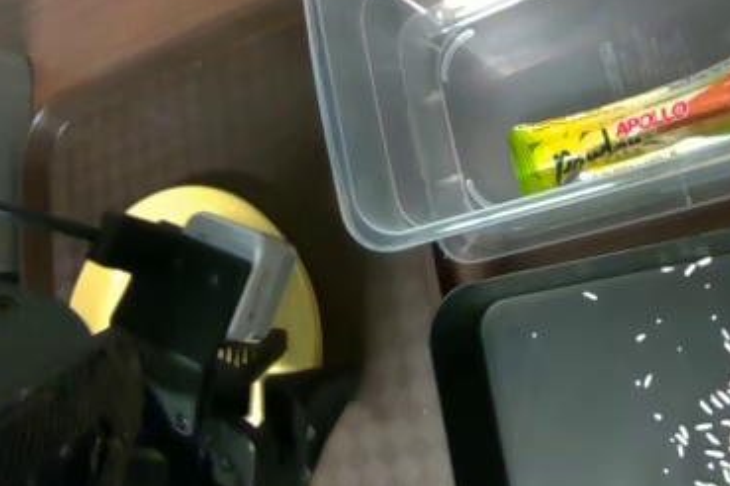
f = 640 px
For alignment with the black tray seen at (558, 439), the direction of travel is right.
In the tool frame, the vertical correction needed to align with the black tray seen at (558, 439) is 17 cm down.
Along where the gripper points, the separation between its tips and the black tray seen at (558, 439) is 14 cm.
